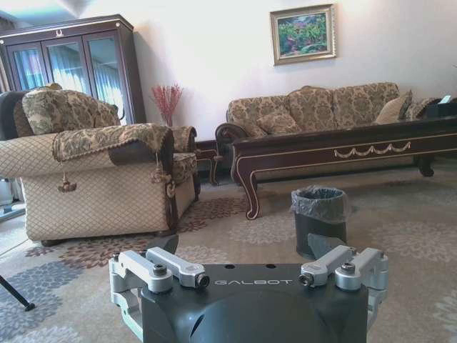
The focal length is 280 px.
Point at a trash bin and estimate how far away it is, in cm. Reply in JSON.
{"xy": [321, 209], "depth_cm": 111.1}
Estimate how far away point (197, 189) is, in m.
2.475
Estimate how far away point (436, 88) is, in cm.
351.9
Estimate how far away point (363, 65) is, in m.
3.547
